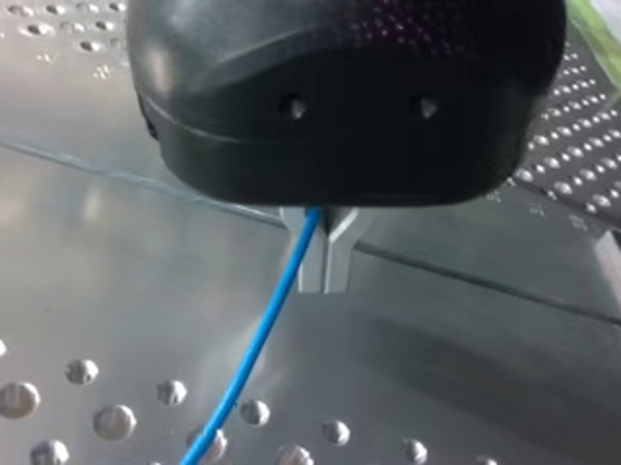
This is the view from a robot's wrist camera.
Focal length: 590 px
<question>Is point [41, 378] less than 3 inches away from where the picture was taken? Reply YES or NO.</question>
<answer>NO.</answer>
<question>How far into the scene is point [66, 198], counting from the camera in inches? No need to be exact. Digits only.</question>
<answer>6</answer>
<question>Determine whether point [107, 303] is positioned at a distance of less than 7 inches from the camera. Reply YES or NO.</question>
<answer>YES.</answer>
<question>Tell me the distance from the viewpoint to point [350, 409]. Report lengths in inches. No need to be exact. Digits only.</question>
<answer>6</answer>
